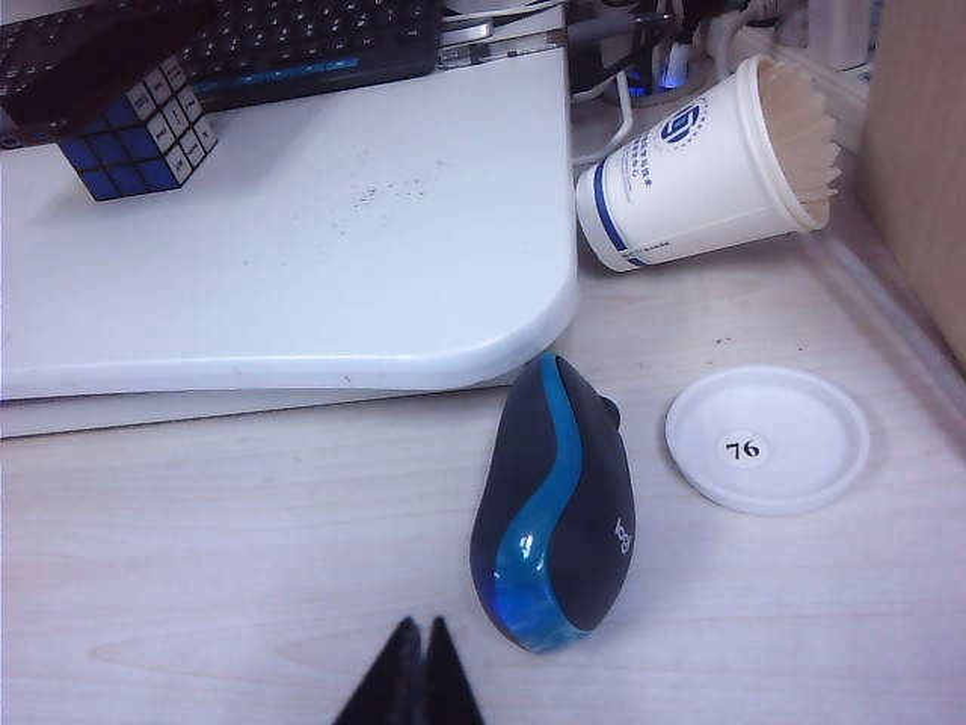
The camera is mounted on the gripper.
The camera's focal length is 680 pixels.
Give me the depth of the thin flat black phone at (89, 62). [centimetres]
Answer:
Approximately 36 centimetres.
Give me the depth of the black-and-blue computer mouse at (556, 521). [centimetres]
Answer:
Approximately 20 centimetres.
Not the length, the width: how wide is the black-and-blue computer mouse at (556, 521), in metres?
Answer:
Just about 0.05 metres.
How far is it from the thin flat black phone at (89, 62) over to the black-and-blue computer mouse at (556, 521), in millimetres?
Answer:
roughly 352 millimetres
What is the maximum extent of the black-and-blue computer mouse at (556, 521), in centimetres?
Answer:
9 centimetres.
